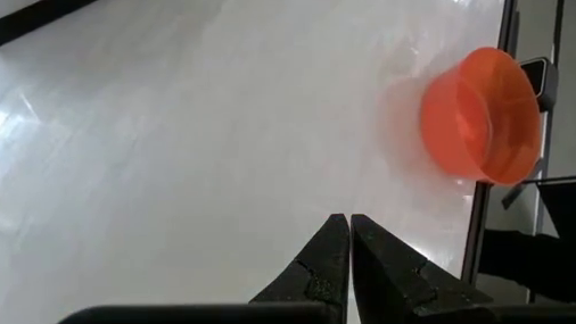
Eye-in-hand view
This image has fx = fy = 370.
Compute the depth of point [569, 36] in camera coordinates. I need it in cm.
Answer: 230.7 centimeters
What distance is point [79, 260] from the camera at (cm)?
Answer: 20.0 centimeters
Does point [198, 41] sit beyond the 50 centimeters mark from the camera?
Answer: nope
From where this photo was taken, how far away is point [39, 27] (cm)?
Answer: 20.2 centimeters
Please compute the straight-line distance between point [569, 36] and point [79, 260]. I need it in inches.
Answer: 119.1 inches
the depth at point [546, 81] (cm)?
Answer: 32.9 centimeters
